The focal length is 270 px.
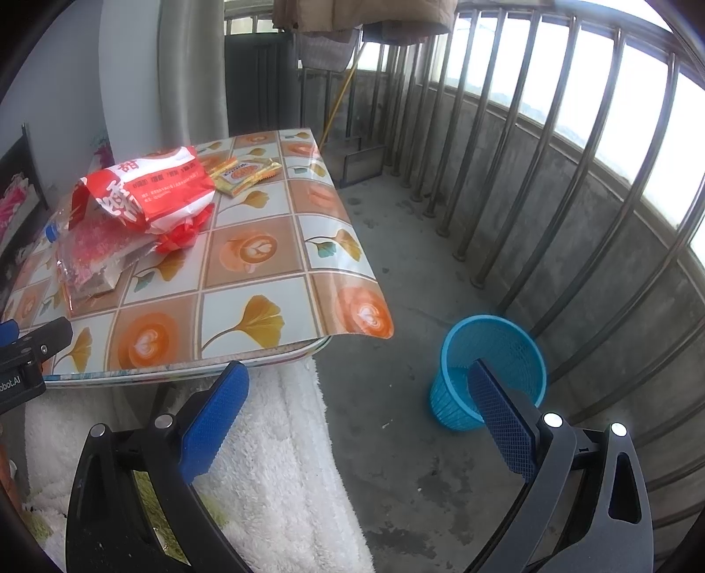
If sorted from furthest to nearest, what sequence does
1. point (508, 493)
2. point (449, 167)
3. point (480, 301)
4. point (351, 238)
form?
point (449, 167)
point (480, 301)
point (508, 493)
point (351, 238)

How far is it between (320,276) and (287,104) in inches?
39.54

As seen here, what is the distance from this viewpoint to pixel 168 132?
66.8 centimetres

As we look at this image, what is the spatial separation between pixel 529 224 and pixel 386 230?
0.549 m

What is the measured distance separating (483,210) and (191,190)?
867 mm

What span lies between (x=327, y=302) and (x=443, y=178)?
1.060 metres

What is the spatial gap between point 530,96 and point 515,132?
0.484 ft

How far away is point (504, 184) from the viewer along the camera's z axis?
0.772 m

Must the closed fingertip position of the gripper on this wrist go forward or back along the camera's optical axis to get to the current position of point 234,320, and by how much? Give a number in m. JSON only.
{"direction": "forward", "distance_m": 0.052}

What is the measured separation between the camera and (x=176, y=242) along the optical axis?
0.681 feet

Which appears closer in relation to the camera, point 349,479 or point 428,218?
point 349,479

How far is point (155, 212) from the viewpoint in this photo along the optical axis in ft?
0.570

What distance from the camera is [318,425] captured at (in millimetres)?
223

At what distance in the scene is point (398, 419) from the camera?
57.4cm

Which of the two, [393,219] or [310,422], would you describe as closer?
[310,422]

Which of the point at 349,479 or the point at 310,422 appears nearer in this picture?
the point at 310,422

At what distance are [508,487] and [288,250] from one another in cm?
69.8

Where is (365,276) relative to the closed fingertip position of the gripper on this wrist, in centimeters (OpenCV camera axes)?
(0.3, -5.0, 10.8)

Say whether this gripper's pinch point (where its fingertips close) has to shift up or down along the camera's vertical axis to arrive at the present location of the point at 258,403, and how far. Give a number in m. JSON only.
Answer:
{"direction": "down", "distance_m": 0.060}

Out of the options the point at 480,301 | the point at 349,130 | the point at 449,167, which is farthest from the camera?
the point at 349,130

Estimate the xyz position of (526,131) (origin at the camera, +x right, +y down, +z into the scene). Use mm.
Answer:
(504, -487, 606)

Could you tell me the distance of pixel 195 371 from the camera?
0.154 metres

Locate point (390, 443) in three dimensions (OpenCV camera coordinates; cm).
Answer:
(6.5, 33.6, 53.3)

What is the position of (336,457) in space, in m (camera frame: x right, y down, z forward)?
(-0.052, 0.353, 0.501)

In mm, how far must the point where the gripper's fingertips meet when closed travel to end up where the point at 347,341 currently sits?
583

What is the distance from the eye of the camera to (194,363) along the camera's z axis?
154 millimetres

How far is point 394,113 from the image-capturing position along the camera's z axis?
131.3 centimetres
